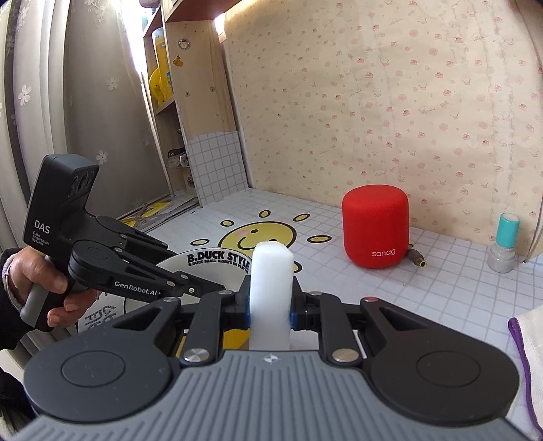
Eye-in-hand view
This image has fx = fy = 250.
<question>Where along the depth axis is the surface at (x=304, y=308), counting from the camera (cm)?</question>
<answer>9.3</answer>
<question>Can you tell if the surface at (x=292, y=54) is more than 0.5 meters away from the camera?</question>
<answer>no</answer>
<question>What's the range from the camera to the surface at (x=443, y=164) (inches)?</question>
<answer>10.4</answer>
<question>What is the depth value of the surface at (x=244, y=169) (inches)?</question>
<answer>25.0</answer>
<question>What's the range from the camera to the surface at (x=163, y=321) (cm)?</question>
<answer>6.8</answer>
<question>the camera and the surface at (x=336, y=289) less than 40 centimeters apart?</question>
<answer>yes</answer>
